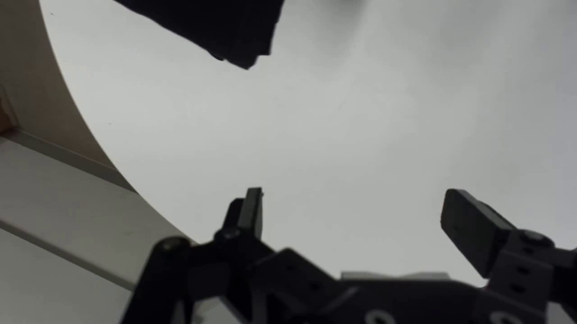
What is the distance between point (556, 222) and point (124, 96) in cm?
72.2

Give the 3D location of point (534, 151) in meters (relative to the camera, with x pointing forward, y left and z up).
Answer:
(0.418, -0.312, 0.014)

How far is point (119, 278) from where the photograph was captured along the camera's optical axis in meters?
1.53

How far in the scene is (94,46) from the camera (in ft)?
1.90

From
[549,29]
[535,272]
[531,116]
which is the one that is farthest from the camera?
[531,116]

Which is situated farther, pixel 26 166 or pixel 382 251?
pixel 26 166

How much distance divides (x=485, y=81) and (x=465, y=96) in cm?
2.6

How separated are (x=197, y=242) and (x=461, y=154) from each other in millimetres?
583

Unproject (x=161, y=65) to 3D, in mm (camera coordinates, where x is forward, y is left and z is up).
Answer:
(543, 207, 159)

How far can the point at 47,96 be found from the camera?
1.94 metres

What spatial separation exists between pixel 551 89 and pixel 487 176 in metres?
0.13

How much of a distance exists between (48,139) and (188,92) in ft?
7.11

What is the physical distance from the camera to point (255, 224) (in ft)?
0.42

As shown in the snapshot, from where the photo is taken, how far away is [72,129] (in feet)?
6.68

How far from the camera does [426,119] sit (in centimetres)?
44.1

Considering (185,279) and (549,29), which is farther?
(549,29)

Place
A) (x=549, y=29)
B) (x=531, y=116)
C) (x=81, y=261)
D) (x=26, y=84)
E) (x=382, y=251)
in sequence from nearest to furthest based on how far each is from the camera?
1. (x=549, y=29)
2. (x=531, y=116)
3. (x=382, y=251)
4. (x=81, y=261)
5. (x=26, y=84)

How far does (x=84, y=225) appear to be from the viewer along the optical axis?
5.775 feet

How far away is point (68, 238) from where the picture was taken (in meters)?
1.67

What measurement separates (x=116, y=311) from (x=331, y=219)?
124.7cm

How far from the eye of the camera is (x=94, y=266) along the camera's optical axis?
156.2 centimetres

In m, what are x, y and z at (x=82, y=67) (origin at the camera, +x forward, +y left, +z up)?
(0.614, 0.380, 0.178)

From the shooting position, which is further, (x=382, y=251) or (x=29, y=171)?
(x=29, y=171)
